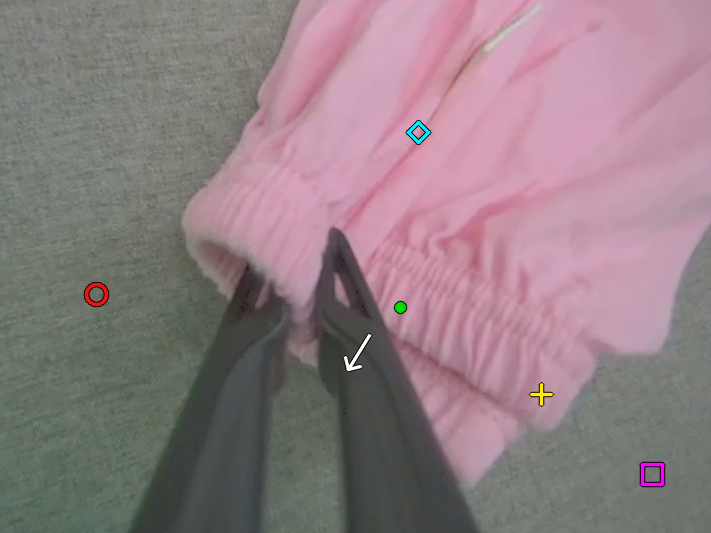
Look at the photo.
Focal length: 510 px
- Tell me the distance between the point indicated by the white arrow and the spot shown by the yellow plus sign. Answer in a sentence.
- The 3D distance between the point indicated by the white arrow and the spot shown by the yellow plus sign comes to 0.065m.
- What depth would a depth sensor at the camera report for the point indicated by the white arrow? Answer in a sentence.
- The camera depth at the point indicated by the white arrow is 0.077m.
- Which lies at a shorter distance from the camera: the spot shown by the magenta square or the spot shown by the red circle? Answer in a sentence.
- In this photo, of the spot shown by the magenta square and the spot shown by the red circle, the one closer to the camera is the spot shown by the red circle.
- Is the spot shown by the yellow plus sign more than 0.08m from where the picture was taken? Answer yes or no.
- yes
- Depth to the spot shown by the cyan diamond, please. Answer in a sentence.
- The spot shown by the cyan diamond sits 0.139m from the camera.
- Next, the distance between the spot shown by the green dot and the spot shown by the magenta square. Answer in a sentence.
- Measured in 3D, the distance from the spot shown by the green dot to the spot shown by the magenta square is 0.107m.
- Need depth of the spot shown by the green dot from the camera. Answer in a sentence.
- The spot shown by the green dot lies at roughly 0.127m from the camera.
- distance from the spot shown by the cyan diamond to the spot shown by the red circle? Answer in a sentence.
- Between the spot shown by the cyan diamond and the spot shown by the red circle, the distance is 0.093m.
